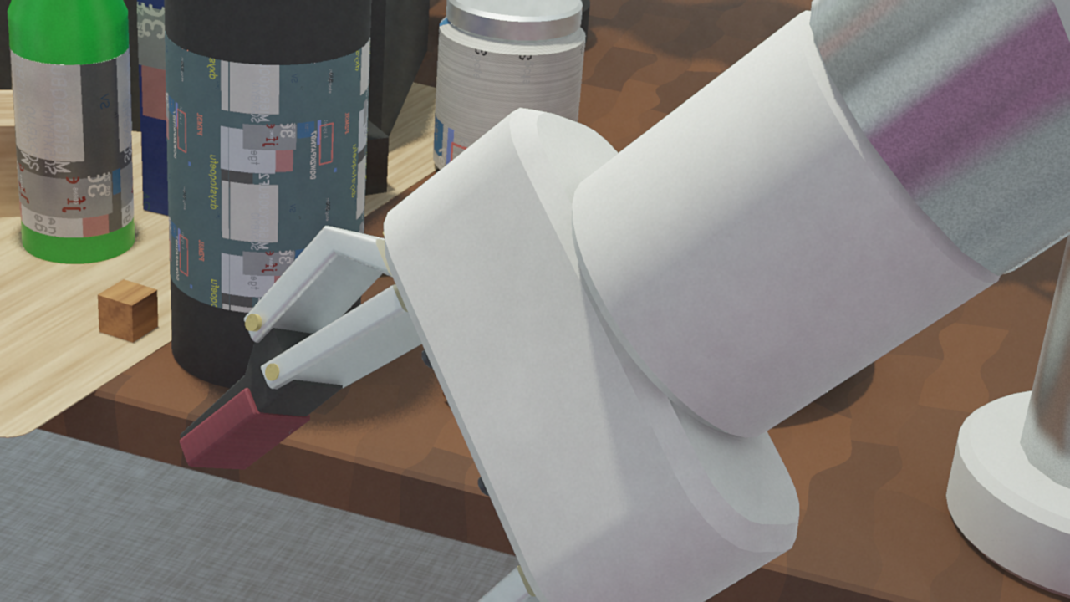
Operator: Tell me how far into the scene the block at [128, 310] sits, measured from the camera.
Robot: That's 0.816 metres.
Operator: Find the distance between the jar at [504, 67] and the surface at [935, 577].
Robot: Estimated: 0.400 metres.
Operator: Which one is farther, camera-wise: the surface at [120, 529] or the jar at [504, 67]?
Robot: Looks like the surface at [120, 529].
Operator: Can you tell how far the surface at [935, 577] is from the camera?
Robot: It's about 0.703 metres away.
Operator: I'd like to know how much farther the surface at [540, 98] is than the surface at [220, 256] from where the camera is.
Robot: About 0.219 metres.
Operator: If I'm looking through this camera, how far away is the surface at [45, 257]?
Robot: Depth: 0.891 metres.
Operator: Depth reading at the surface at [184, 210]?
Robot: It's about 0.766 metres away.
